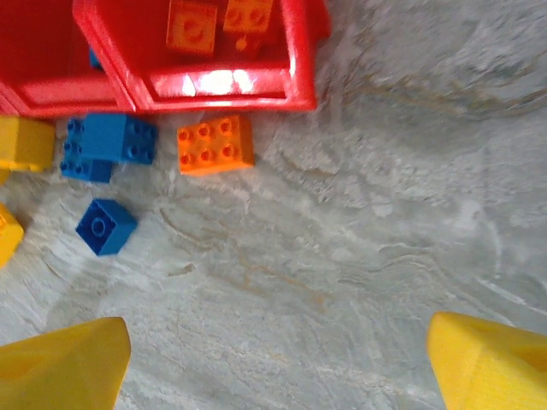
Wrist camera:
If the photo were flipped upside down, which of the orange lego at (217, 145) or the orange brick at (248, 16) would end up nearer the top edge?
=> the orange lego
Compared with panning left, does panning the camera right carry more or less chance of the blue brick at (107, 225) blocking the middle of the view?
=> less
If the wrist rolled 180 degrees so the camera is upside down, would the blue brick at (107, 225) show up to the right or left of the orange brick at (248, 16)?
=> right
If the picture loses rows of pixels from its bottom, does the orange lego at (217, 145) outlast the orange brick at (248, 16)?
=> no
